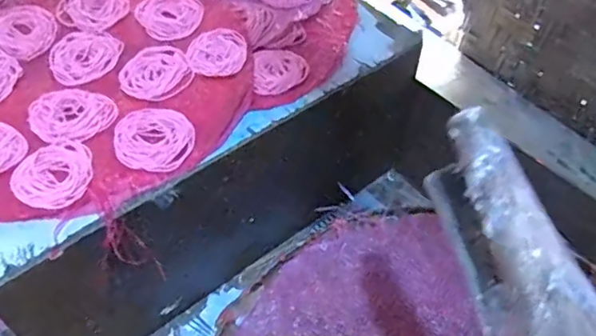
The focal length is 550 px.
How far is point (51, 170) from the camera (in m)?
0.487
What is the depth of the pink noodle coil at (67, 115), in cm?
53.7
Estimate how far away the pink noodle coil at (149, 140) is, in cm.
52.9
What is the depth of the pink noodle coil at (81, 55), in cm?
59.4
